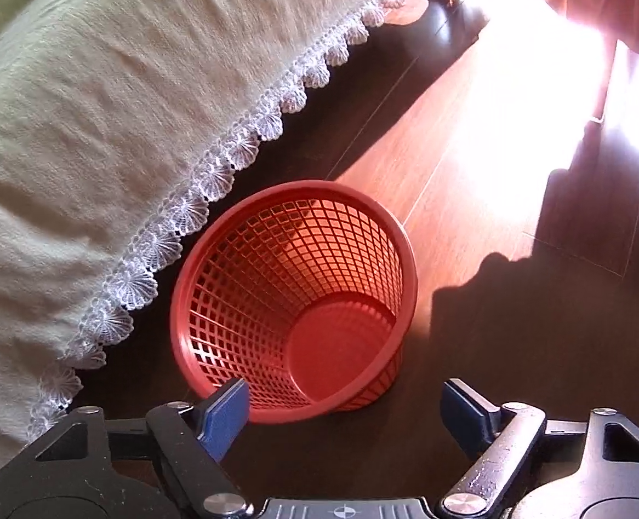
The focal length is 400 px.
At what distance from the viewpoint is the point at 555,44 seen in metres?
0.589

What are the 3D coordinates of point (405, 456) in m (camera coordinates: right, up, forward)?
(0.091, -0.211, 0.397)

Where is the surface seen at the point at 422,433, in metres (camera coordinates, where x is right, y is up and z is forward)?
(0.109, -0.187, 0.403)

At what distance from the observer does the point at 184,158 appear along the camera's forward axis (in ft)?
1.427

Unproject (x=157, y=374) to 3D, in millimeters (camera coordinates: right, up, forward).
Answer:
(-233, -160, 535)

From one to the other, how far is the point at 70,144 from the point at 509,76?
63.9cm

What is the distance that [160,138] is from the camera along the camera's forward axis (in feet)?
1.303

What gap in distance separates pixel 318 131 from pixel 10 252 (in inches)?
19.46

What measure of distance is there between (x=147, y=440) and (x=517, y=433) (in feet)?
0.263

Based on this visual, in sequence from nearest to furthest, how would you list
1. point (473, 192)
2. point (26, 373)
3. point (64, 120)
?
point (64, 120) < point (26, 373) < point (473, 192)

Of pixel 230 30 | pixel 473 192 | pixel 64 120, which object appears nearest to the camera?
pixel 64 120

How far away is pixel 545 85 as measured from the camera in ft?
1.828

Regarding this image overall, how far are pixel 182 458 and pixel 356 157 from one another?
0.574m

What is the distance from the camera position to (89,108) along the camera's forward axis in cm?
31.9

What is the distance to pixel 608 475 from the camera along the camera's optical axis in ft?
0.169

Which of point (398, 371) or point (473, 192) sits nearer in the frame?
point (398, 371)

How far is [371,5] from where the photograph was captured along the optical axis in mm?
552

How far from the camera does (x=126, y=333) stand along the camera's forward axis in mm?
425

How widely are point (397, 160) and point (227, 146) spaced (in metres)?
0.246

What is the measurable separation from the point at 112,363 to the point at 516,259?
0.589 meters

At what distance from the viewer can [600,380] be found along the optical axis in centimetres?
35.7

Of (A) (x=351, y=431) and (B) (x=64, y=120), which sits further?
(A) (x=351, y=431)

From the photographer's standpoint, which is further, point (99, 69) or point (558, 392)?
point (558, 392)
